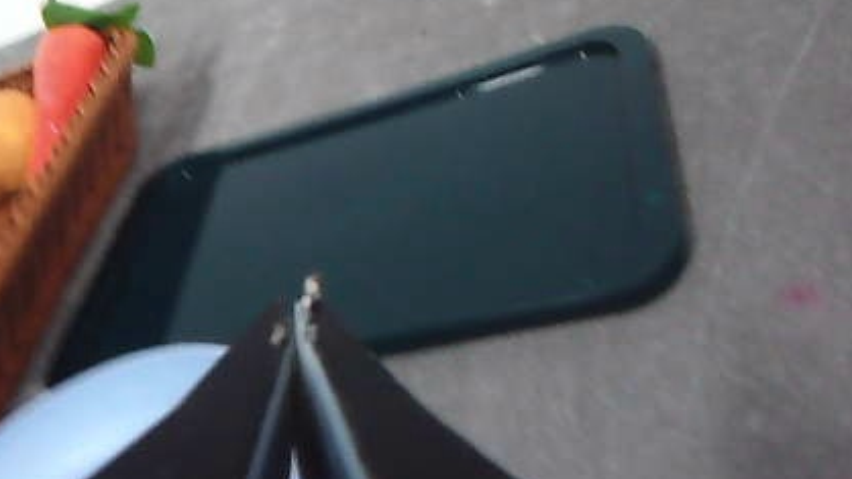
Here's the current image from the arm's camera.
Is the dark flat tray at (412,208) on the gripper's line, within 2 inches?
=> no
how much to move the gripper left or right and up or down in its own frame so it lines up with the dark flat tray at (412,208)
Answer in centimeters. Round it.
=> right 5 centimeters; down 9 centimeters
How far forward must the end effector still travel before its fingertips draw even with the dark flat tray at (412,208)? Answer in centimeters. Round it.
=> 23 centimeters
